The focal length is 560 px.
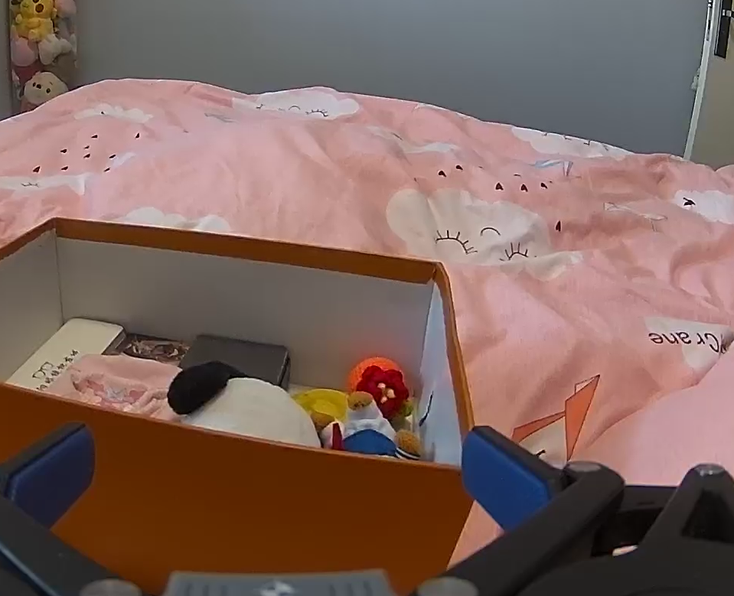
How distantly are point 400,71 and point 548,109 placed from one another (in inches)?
21.58

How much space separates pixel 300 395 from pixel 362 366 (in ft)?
0.16

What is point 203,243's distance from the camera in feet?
1.30

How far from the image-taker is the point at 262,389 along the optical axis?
0.29 m

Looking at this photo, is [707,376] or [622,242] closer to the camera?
[707,376]

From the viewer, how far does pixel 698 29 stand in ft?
5.52

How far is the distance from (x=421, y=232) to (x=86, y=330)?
36.1 cm

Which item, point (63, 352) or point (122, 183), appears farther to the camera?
point (122, 183)

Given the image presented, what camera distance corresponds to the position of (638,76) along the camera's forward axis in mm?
1811

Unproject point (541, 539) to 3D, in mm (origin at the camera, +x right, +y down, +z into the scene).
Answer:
(25, 33, 72)

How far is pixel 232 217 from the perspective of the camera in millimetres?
516

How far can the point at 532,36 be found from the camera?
1.81 metres

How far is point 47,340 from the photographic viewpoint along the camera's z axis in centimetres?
40.4

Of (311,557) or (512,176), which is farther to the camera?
(512,176)

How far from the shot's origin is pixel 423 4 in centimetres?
179.9

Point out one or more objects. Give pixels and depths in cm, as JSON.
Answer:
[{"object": "open orange box", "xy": [214, 505], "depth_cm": 21.4}]

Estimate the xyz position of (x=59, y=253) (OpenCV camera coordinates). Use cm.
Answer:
(-23.9, -3.5, 40.3)

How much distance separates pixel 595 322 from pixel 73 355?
1.390 feet
